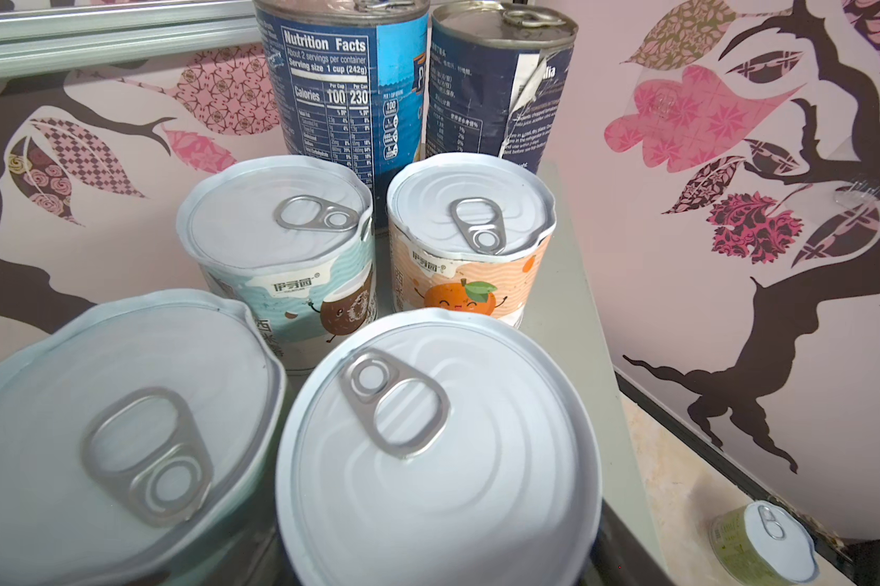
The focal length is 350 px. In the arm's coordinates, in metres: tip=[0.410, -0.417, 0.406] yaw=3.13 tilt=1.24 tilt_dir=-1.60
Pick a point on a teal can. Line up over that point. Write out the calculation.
Teal can: pixel (99, 453)
Where the gripper would land: (427, 504)
Error right in the image: about -0.076 m
Error up in the image: about 0.004 m
Image right, in the arm's axes = (cos(yaw), sin(yaw)) = (cos(3.13), sin(3.13)) = (-1.000, 0.012)
Image up, in the arm's axes = (-sin(yaw), cos(yaw)) = (-0.012, -1.000)
Move = error right * image right + error up * image up = -0.076 * (-1.000, 0.012) + 0.004 * (-0.012, -1.000) = (0.076, -0.005) m
New position = tip + move = (0.410, -0.417) + (0.076, -0.005) = (0.486, -0.422) m
Length of the move = sqrt(0.076^2 + (-0.005)^2) = 0.076 m
Lined up to begin with (within 0.02 m)? 0.076 >= 0.02, so no
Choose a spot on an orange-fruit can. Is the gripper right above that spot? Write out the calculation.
Orange-fruit can: pixel (471, 240)
Where the gripper would land: (427, 504)
Error right in the image: about 0.017 m
Error up in the image: about 0.084 m
Image right, in the arm's axes = (cos(yaw), sin(yaw)) = (cos(3.13), sin(3.13)) = (-1.000, 0.012)
Image up, in the arm's axes = (-sin(yaw), cos(yaw)) = (-0.012, -1.000)
Move = error right * image right + error up * image up = 0.017 * (-1.000, 0.012) + 0.084 * (-0.012, -1.000) = (-0.018, -0.084) m
New position = tip + move = (0.410, -0.417) + (-0.018, -0.084) = (0.392, -0.501) m
Length of the move = sqrt((-0.018)^2 + (-0.084)^2) = 0.086 m
Lined up (within 0.02 m)? 0.086 >= 0.02, so no
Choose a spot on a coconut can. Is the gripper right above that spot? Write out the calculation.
Coconut can: pixel (275, 256)
Where the gripper would land: (427, 504)
Error right in the image: about -0.056 m
Error up in the image: about 0.071 m
Image right, in the arm's axes = (cos(yaw), sin(yaw)) = (cos(3.13), sin(3.13)) = (-1.000, 0.012)
Image up, in the arm's axes = (-sin(yaw), cos(yaw)) = (-0.012, -1.000)
Move = error right * image right + error up * image up = -0.056 * (-1.000, 0.012) + 0.071 * (-0.012, -1.000) = (0.055, -0.072) m
New position = tip + move = (0.410, -0.417) + (0.055, -0.072) = (0.465, -0.489) m
Length of the move = sqrt(0.055^2 + (-0.072)^2) = 0.091 m
Lined up (within 0.02 m)? 0.091 >= 0.02, so no
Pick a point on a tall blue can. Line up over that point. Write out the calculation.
Tall blue can: pixel (345, 82)
Where the gripper would land: (427, 504)
Error right in the image: about -0.040 m
Error up in the image: about 0.152 m
Image right, in the arm's axes = (cos(yaw), sin(yaw)) = (cos(3.13), sin(3.13)) = (-1.000, 0.012)
Image up, in the arm's axes = (-sin(yaw), cos(yaw)) = (-0.012, -1.000)
Move = error right * image right + error up * image up = -0.040 * (-1.000, 0.012) + 0.152 * (-0.012, -1.000) = (0.038, -0.152) m
New position = tip + move = (0.410, -0.417) + (0.038, -0.152) = (0.448, -0.569) m
Length of the move = sqrt(0.038^2 + (-0.152)^2) = 0.157 m
Lined up to begin with (within 0.02 m)? 0.157 >= 0.02, so no
